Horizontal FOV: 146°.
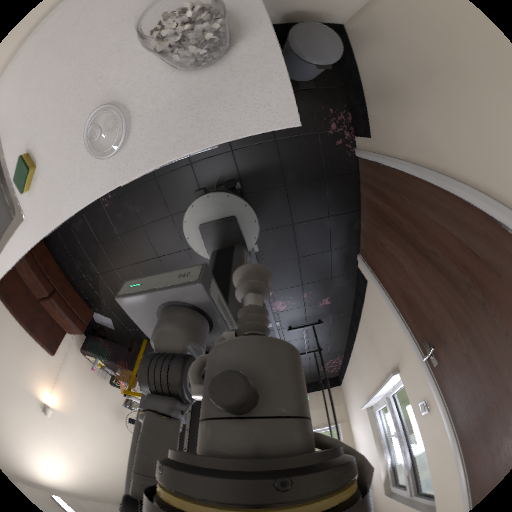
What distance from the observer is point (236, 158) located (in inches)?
43.64

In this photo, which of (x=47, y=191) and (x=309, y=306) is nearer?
(x=47, y=191)

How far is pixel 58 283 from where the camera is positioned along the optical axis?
1.39 meters

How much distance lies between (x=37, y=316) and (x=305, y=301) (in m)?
2.98

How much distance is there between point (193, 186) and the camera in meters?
1.19

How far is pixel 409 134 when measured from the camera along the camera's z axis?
551 millimetres

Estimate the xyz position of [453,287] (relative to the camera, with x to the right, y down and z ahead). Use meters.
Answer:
(0.774, 0.123, 0.507)

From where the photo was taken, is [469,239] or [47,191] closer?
[47,191]

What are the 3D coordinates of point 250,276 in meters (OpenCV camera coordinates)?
(-0.003, 0.012, 0.112)

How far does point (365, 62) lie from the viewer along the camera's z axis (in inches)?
21.50

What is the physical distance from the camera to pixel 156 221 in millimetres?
1313

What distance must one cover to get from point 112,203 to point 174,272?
120.9 cm

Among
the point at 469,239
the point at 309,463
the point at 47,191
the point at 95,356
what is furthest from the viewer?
the point at 95,356

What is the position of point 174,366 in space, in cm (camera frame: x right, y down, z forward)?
(-16.1, 21.8, 33.3)

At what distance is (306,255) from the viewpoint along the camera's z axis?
4.961 ft

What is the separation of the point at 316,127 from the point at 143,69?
42.54 inches

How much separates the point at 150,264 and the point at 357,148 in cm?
177.6

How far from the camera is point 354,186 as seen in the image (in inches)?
47.53

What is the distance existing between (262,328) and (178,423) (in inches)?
13.92

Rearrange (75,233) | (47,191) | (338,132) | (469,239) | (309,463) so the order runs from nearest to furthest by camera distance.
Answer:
(309,463) < (47,191) < (469,239) < (338,132) < (75,233)

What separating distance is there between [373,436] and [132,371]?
111.69 inches

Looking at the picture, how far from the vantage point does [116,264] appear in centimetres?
151.2

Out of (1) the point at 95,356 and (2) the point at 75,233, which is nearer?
(2) the point at 75,233
